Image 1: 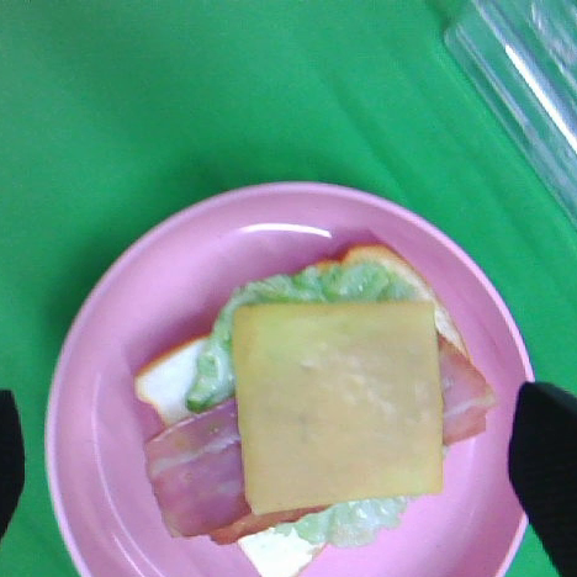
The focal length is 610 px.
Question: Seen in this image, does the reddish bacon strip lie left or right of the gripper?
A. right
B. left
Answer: B

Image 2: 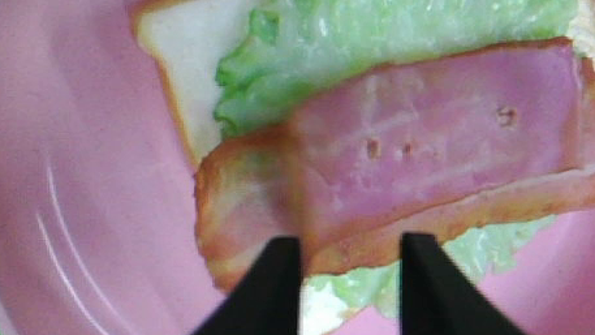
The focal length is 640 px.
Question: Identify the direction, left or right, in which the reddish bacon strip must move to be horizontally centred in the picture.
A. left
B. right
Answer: A

